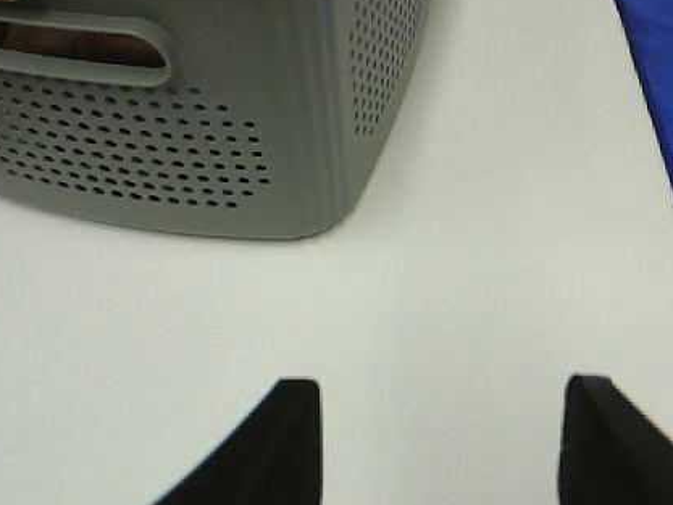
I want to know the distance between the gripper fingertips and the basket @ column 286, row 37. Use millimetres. 251 millimetres.
